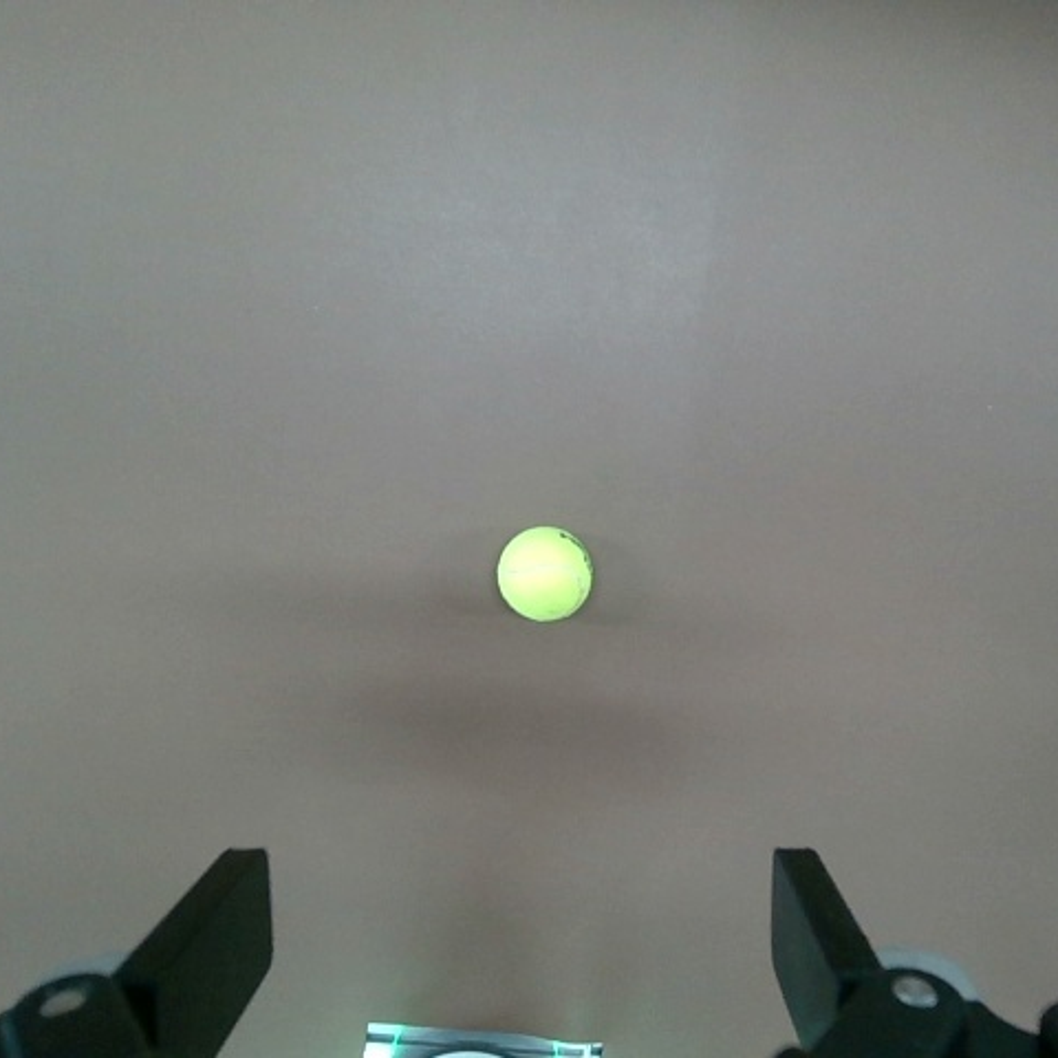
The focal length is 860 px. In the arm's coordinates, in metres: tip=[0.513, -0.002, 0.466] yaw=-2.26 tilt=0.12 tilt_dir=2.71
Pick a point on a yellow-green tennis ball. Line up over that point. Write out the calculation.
Yellow-green tennis ball: pixel (543, 567)
Where the gripper would land: (544, 495)
Gap right in the image ≈ -0.001 m
Gap up in the image ≈ -0.043 m
Image right, in the arm's axes = (cos(yaw), sin(yaw)) = (cos(-2.26), sin(-2.26)) = (-0.636, -0.772)
Image up, in the arm's axes = (-sin(yaw), cos(yaw)) = (0.772, -0.636)
Move = gap right × image right + gap up × image up = -0.001 × (-0.636, -0.772) + (-0.043) × (0.772, -0.636) = (-0.033, 0.028) m
Target = tip + move = (0.513, -0.002) + (-0.033, 0.028) = (0.480, 0.026) m
Length of the move = √((-0.033)² + 0.028²) = 0.043 m
Lined up already (within 0.02 m)? 0.043 ≥ 0.02, so no
